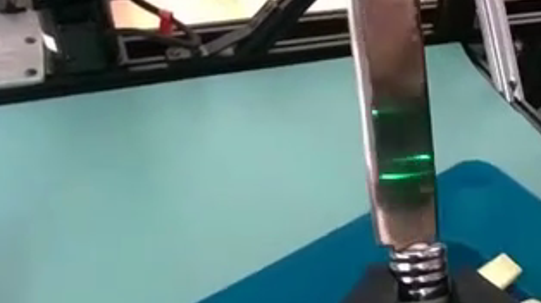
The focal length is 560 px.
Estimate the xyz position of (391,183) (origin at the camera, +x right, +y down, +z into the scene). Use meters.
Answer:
(0.020, 0.005, 0.090)

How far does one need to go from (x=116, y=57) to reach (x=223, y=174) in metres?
0.163

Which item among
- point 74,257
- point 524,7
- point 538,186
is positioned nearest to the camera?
point 74,257

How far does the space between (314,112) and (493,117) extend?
0.165 m

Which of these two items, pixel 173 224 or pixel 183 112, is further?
pixel 183 112

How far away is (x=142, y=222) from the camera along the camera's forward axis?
395 millimetres

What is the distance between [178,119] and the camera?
1.577 ft

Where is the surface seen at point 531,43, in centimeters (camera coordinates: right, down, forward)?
(30.4, -12.7, 61.9)

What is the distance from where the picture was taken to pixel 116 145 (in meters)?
0.456

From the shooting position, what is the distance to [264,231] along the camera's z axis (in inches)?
15.25

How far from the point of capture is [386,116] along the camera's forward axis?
0.300ft

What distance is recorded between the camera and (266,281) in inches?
11.14

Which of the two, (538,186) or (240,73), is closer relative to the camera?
(538,186)

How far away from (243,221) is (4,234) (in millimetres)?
150

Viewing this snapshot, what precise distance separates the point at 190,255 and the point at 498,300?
0.306 m

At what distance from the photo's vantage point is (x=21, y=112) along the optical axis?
487 millimetres

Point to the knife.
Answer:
(388, 100)

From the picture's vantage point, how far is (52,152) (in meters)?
0.450
